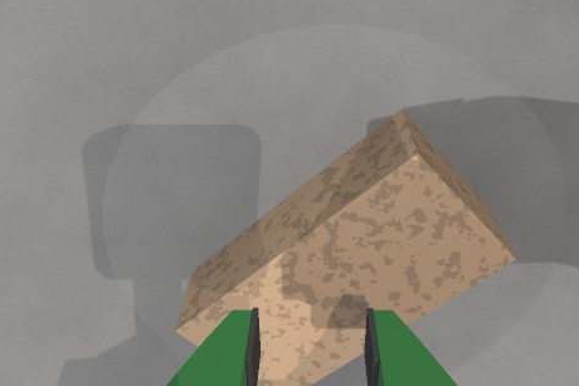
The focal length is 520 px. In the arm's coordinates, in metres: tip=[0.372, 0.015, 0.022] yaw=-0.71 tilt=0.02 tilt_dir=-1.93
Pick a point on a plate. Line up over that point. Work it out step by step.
Plate: pixel (285, 72)
Going straight down, the gripper lands at: (312, 281)
Offset right in the picture: about -0.007 m
Offset up in the picture: about 0.048 m
Picture right, in the arm's axes = (cos(yaw), sin(yaw)) = (cos(-0.71), sin(-0.71)) = (0.758, -0.652)
Picture up, in the arm's axes = (-sin(yaw), cos(yaw)) = (0.652, 0.758)
Move = offset right * picture right + offset up * picture up = -0.007 * (0.758, -0.652) + 0.048 * (0.652, 0.758) = (0.026, 0.041) m
Goal = tip + move = (0.372, 0.015) + (0.026, 0.041) = (0.398, 0.056) m
Distance to move = sqrt(0.026^2 + 0.041^2) = 0.049 m
Already lined up (within 0.02 m)? 0.049 >= 0.02, so no
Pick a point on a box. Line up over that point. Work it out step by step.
Box: pixel (350, 255)
Going straight down, the gripper lands at: (312, 281)
Offset right in the picture: about 0.010 m
Offset up in the picture: about 0.008 m
Picture right, in the arm's axes = (cos(yaw), sin(yaw)) = (cos(-0.71), sin(-0.71)) = (0.758, -0.652)
Picture up, in the arm's axes = (-sin(yaw), cos(yaw)) = (0.652, 0.758)
Move = offset right * picture right + offset up * picture up = 0.010 * (0.758, -0.652) + 0.008 * (0.652, 0.758) = (0.013, 0.000) m
Goal = tip + move = (0.372, 0.015) + (0.013, 0.000) = (0.385, 0.015) m
Distance to move = sqrt(0.013^2 + 0.000^2) = 0.013 m
Already lined up (within 0.02 m)? 0.013 < 0.02, so yes
